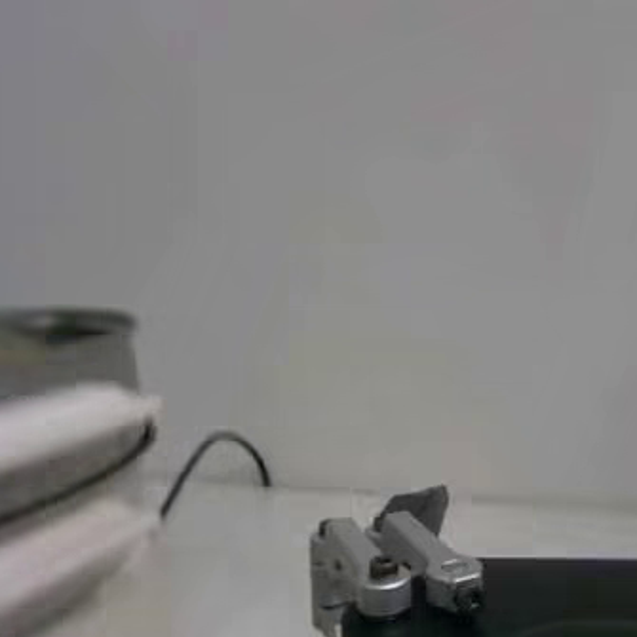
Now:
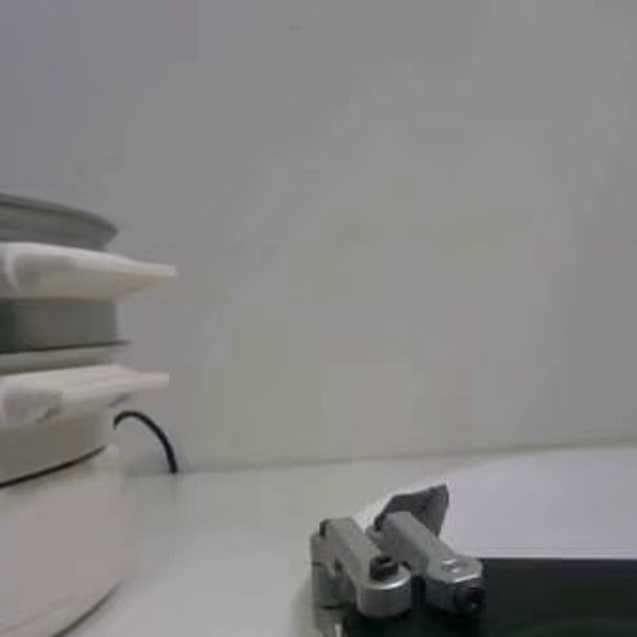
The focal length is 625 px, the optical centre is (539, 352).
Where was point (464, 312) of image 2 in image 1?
[557, 351]
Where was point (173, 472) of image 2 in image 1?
[266, 485]
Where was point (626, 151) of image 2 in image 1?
out of view
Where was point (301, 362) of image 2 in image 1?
[384, 390]
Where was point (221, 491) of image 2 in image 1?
[294, 529]
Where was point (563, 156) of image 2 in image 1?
out of view
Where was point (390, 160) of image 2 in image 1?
[482, 175]
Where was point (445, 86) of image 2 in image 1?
[549, 86]
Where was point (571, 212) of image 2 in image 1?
out of view
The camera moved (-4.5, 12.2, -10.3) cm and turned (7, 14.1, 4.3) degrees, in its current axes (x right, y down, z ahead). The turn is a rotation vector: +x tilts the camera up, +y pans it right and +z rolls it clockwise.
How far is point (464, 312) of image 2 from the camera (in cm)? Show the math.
Same point in image 1: (557, 351)
Lens distortion: small
With the camera's turn undone = (557, 351) rotated by (-7, -14.1, -4.3) degrees = (403, 433)
Shift in y = 433 − 312 = 121 px
Pixels from centre = 433 − 352 = 81 px
Depth = (focal length × move down − pixels from centre × move ahead) ÷ shift = (625 × 12.2 − 81 × (-10.3)) ÷ 121 = (7625 − (-834.3)) ÷ 121 = 8459.3 ÷ 121 = 69.9 cm
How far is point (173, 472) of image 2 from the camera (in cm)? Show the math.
Same point in image 1: (266, 485)
Lens distortion: small
With the camera's turn undone = (266, 485) rotated by (-7, -14.1, -4.3) degrees = (56, 627)
Shift in y = 627 − 472 = 155 px
Pixels from centre = 627 − 352 = 275 px
Depth = (focal length × move down − pixels from centre × move ahead) ÷ shift = (625 × 12.2 − 275 × (-10.3)) ÷ 155 = (7625 − (-2832.5)) ÷ 155 = 10457.5 ÷ 155 = 67.5 cm
